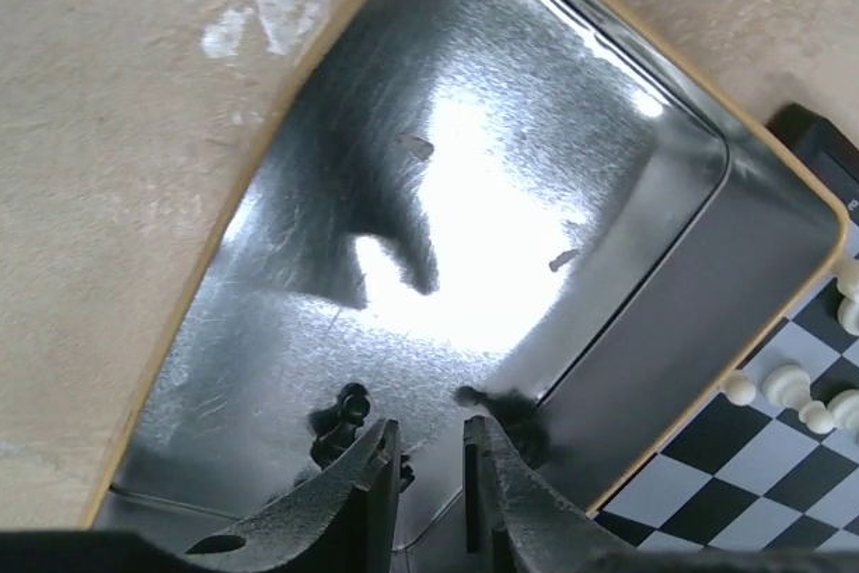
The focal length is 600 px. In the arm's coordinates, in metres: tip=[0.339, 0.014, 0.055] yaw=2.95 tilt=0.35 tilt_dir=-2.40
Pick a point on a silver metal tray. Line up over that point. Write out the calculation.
Silver metal tray: at (499, 170)
Going straight down, the gripper lands at: (417, 343)
Gap right in the picture ≈ 0.022 m
Gap up in the picture ≈ 0.052 m
Picture right, in the arm's axes = (cos(yaw), sin(yaw)) = (cos(2.95), sin(2.95)) = (-0.982, 0.190)
Picture up, in the arm's axes = (-sin(yaw), cos(yaw)) = (-0.190, -0.982)
Move = gap right × picture right + gap up × picture up = 0.022 × (-0.982, 0.190) + 0.052 × (-0.190, -0.982) = (-0.031, -0.047) m
New position = tip + move = (0.339, 0.014) + (-0.031, -0.047) = (0.308, -0.033) m
Distance to move = √((-0.031)² + (-0.047)²) = 0.056 m
Lined up before the move (within 0.02 m)? 0.056 ≥ 0.02, so no
